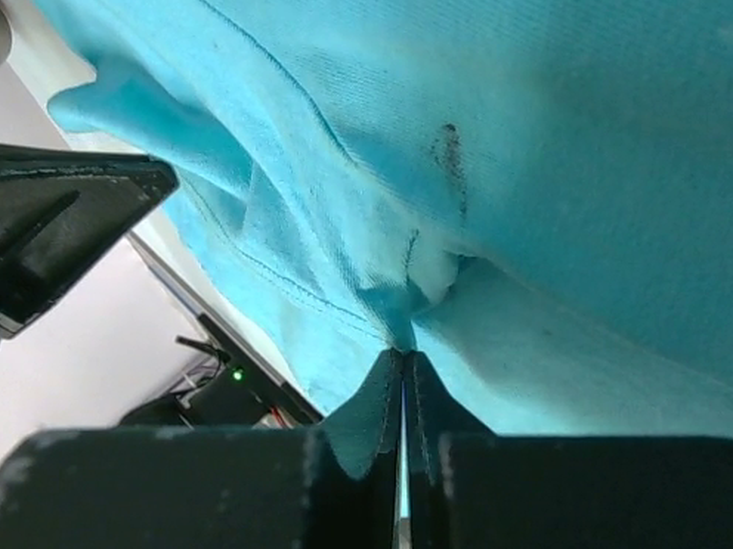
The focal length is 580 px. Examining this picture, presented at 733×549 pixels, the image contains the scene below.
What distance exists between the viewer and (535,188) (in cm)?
11.5

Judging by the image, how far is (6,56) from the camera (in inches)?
12.92

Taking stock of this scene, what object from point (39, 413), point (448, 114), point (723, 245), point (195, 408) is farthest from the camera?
point (39, 413)

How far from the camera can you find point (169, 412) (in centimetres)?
53.0

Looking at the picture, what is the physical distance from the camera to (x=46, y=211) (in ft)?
0.73

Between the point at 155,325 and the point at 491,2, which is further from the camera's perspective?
the point at 155,325

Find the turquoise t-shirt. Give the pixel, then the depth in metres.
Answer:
(639, 93), 0.086 metres

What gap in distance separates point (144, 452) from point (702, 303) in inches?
3.88

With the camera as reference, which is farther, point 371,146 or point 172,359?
point 172,359

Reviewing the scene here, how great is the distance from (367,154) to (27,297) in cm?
15.8

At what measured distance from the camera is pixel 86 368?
2.662ft

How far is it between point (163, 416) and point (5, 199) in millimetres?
357

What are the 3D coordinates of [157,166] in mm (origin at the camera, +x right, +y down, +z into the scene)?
(-89, -46, 232)

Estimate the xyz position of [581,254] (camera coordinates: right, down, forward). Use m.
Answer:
(0.046, -0.004, 0.115)

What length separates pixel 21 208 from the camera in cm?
21.9

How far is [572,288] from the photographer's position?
12.1 centimetres

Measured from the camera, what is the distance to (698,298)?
9.8cm

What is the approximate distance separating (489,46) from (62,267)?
7.99 inches
